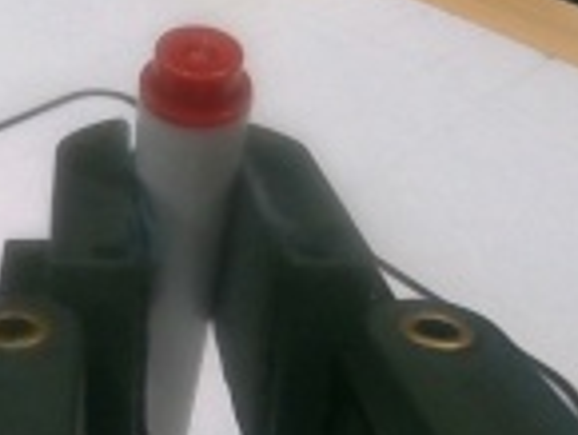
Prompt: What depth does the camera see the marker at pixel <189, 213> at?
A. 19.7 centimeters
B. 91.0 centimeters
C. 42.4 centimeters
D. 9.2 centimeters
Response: D

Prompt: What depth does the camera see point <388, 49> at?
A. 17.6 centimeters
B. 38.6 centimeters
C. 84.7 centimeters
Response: B

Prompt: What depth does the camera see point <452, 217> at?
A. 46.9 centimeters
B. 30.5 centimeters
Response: B

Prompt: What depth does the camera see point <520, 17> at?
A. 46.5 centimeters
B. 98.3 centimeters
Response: A

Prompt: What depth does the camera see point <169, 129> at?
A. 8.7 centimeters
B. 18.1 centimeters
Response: A

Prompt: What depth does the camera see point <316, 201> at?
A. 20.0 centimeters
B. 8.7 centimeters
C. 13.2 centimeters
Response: B

